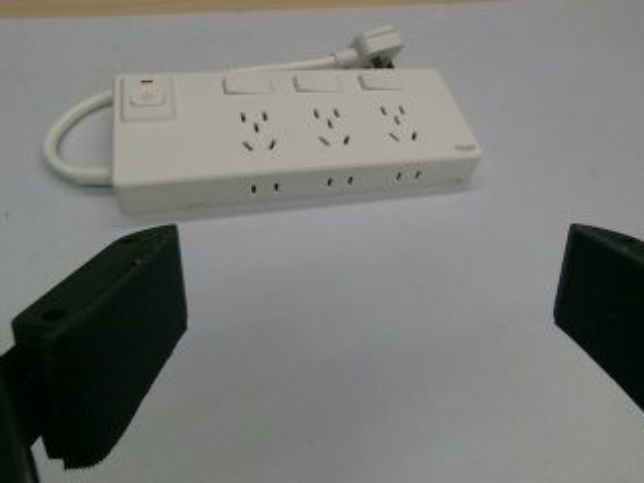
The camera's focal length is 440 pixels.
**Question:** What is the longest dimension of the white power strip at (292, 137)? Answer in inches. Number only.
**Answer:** 9.9

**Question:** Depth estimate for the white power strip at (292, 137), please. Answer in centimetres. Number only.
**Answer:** 25.1

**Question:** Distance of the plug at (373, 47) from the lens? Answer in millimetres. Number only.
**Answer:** 300

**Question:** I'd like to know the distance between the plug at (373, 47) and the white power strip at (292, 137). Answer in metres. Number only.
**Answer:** 0.102

